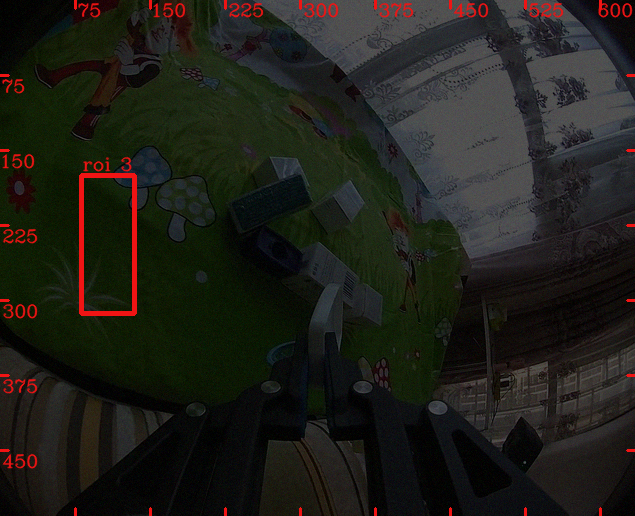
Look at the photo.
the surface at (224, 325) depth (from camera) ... 185 mm
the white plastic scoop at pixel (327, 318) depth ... 109 mm
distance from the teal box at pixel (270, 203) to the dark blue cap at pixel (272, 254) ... 44 mm
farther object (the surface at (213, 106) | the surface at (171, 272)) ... the surface at (213, 106)
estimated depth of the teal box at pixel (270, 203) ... 198 mm
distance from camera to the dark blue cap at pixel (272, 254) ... 209 mm
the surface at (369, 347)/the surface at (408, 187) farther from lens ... the surface at (408, 187)
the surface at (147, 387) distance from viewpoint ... 127 mm
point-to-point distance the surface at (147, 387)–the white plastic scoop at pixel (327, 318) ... 135 mm
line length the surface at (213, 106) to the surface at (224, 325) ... 248 mm
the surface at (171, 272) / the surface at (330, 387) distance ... 143 mm
